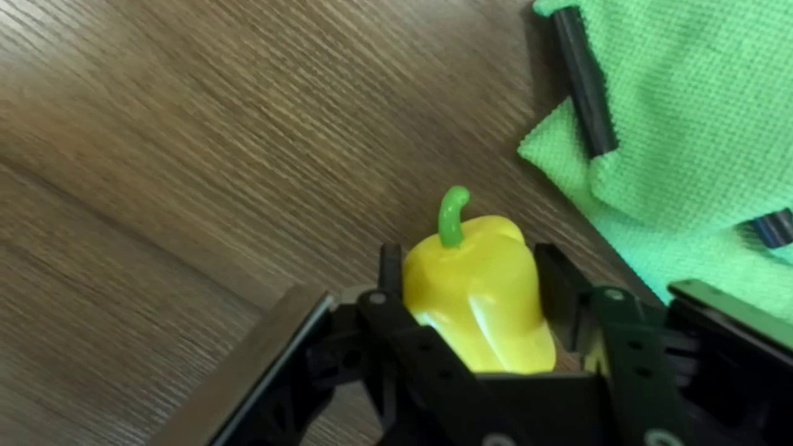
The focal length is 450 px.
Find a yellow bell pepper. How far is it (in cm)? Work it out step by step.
Pixel: (479, 298)
Edge pixels: (427, 237), (556, 354)
Apparent size = √((556 − 427)² + (354 − 237)²) = 174 px
True size ≈ 6.0 cm
Depth = focal length × true size ÷ apparent size = 450 × 6.0 ÷ 174 = 15.5 cm
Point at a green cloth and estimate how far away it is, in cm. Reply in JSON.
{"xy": [694, 137], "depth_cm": 13.4}
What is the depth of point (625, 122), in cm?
14.5
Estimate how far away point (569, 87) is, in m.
0.148
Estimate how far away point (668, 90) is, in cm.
13.8
